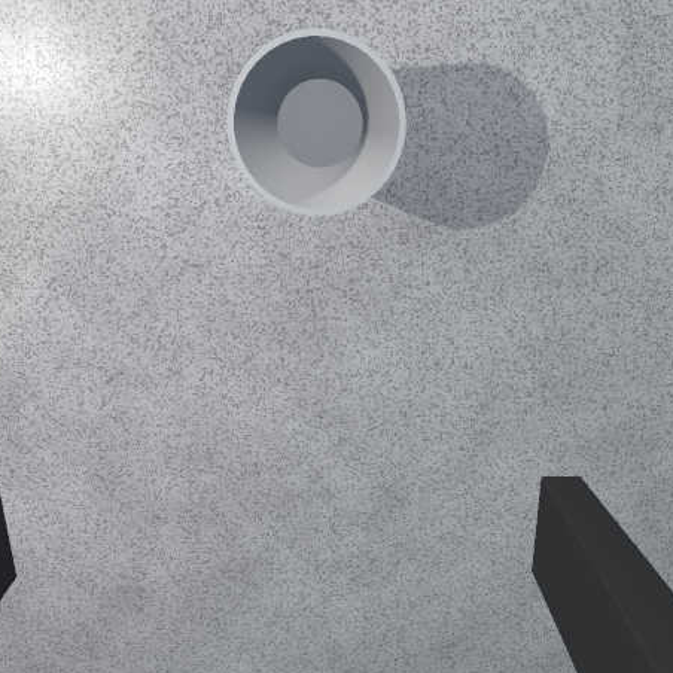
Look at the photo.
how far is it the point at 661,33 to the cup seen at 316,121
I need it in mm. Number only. 208
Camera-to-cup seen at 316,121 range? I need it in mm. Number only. 355
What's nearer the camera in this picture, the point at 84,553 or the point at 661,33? point at 661,33
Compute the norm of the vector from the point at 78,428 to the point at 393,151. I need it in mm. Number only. 301
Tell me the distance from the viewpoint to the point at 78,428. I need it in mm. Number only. 430
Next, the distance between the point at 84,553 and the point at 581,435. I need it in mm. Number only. 382
